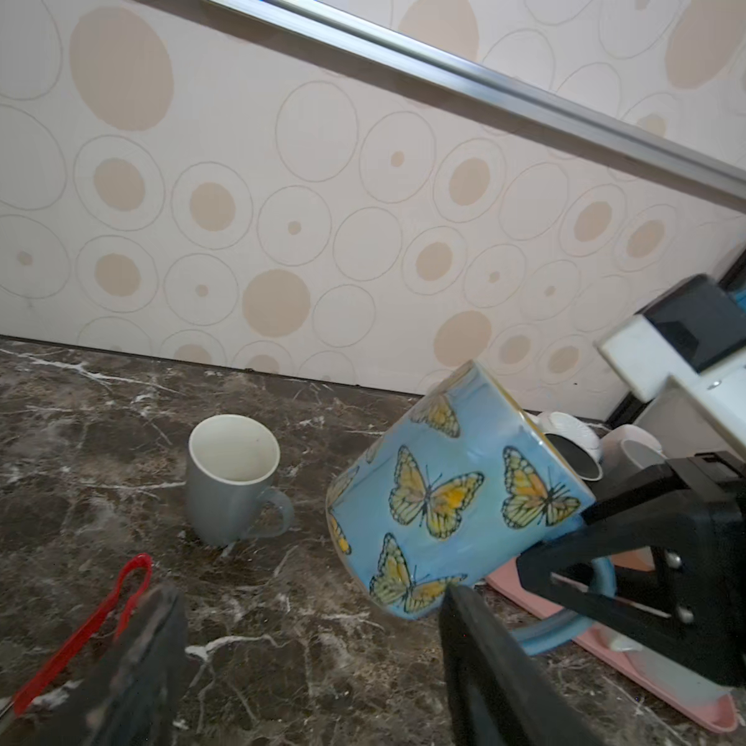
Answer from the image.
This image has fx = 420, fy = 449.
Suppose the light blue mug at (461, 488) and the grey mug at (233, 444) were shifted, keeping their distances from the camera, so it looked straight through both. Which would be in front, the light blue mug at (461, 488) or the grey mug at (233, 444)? the light blue mug
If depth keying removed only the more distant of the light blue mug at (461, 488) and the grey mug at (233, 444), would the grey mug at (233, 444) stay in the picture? no
